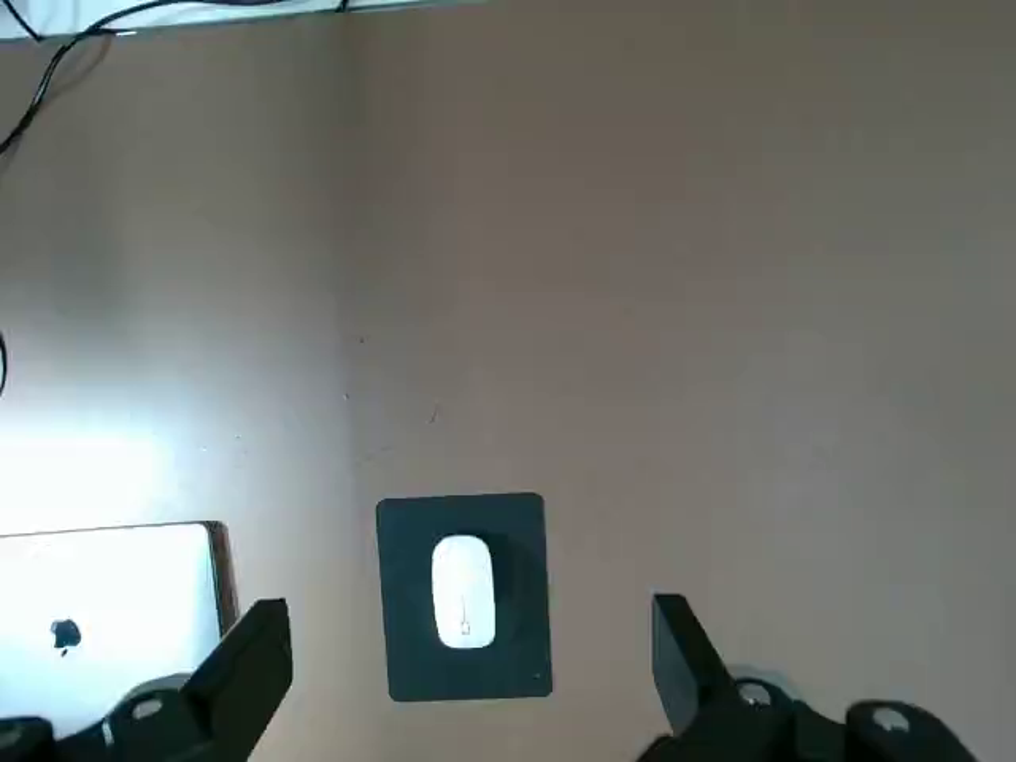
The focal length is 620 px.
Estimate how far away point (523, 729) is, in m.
0.614
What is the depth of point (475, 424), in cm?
58.9
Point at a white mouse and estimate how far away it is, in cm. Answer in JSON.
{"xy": [461, 570], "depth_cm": 57.8}
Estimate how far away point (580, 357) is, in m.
0.581
